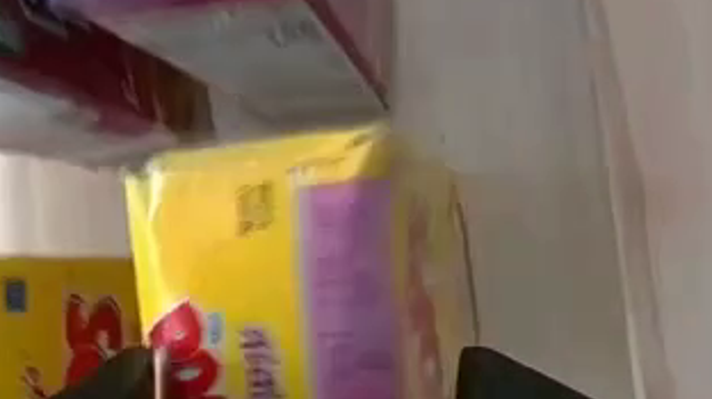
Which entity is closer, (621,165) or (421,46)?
(421,46)

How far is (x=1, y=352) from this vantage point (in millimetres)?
125

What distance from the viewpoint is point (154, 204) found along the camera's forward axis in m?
0.108

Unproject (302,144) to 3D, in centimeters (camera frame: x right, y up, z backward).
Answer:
(-0.8, 0.8, -10.5)

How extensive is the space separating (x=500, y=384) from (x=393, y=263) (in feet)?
0.068

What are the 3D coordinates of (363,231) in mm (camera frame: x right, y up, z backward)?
(1, -4, -101)

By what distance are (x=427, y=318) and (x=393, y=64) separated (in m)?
0.125

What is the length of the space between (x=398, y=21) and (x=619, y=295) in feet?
0.330

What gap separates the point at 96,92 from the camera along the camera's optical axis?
6.47 inches

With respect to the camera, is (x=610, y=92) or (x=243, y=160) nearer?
(x=243, y=160)

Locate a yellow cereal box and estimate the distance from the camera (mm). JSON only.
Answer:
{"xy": [300, 375], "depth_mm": 100}

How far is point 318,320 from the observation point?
10.0 cm

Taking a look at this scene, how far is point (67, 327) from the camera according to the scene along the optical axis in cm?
14.6

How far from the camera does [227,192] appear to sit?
0.106 metres

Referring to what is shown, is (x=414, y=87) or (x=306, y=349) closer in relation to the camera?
(x=306, y=349)

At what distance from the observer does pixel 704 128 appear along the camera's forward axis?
0.354 meters

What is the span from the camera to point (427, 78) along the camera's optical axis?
0.226 meters
